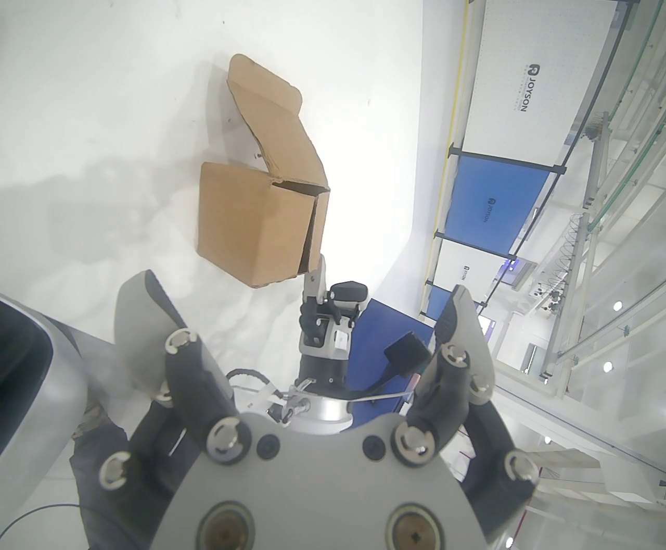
am i right that the small brown cardboard carton at [255, 229] is further from camera than the surface at [195, 375]

Yes.

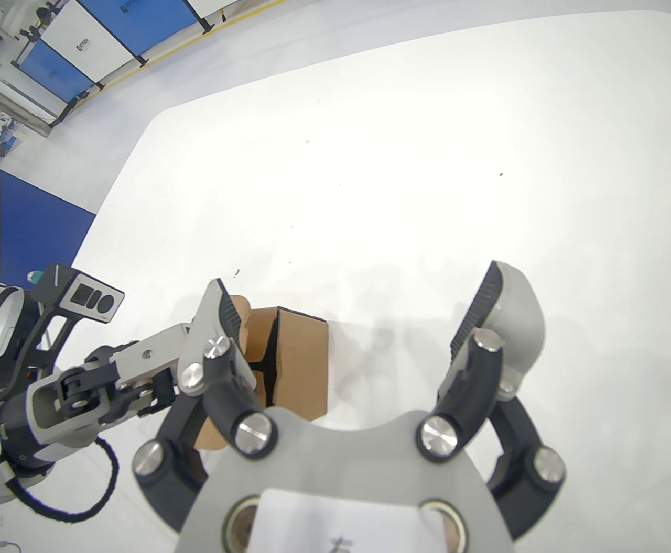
am i right that the surface at [181, 142] is further from camera than the surface at [314, 322]

Yes.

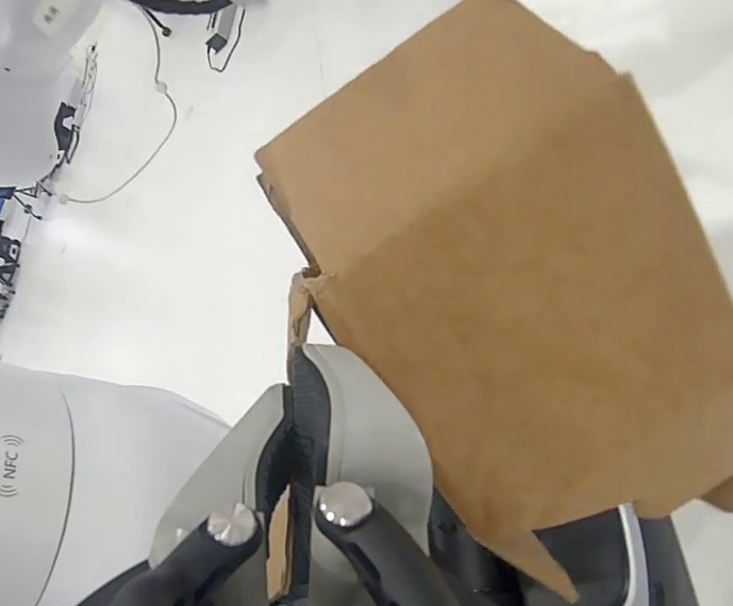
am i right that the surface at [655, 3] is further from camera than the carton at [517, 266]

Yes.

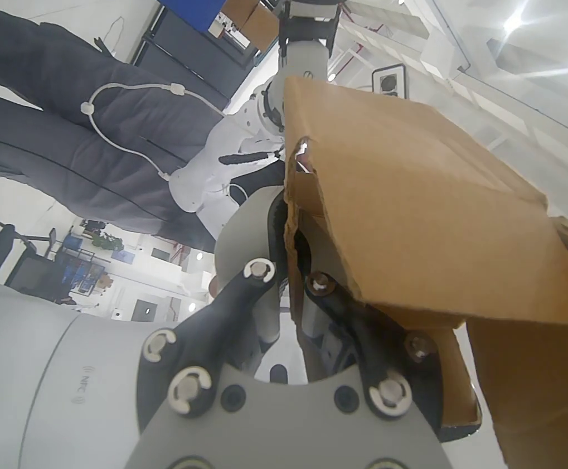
am i right that the carton at [420, 210] is further from camera than the surface at [97, 384]

No.

